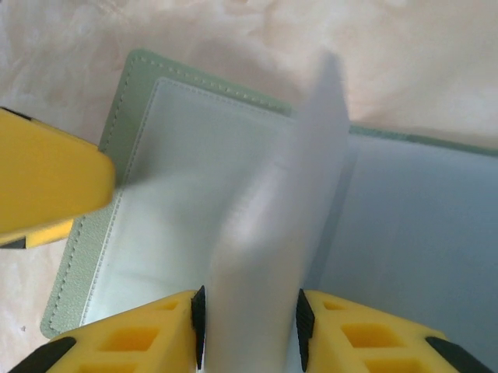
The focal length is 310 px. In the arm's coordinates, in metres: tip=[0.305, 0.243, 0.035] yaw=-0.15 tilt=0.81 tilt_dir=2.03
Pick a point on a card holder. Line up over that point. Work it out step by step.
Card holder: at (82, 272)
Where the gripper would land: (268, 299)
Error right in the image ≈ -0.078 m
Error up in the image ≈ 0.007 m
Image right, in the arm's axes = (cos(yaw), sin(yaw)) = (cos(-0.15), sin(-0.15)) = (0.989, -0.149)
Image up, in the arm's axes = (-sin(yaw), cos(yaw)) = (0.149, 0.989)
Move = error right * image right + error up * image up = -0.078 * (0.989, -0.149) + 0.007 * (0.149, 0.989) = (-0.076, 0.019) m
Target = tip + move = (0.305, 0.243) + (-0.076, 0.019) = (0.229, 0.262) m
Distance to move = sqrt((-0.076)^2 + 0.019^2) = 0.078 m
Lined up already (within 0.02 m)? 0.078 >= 0.02, so no
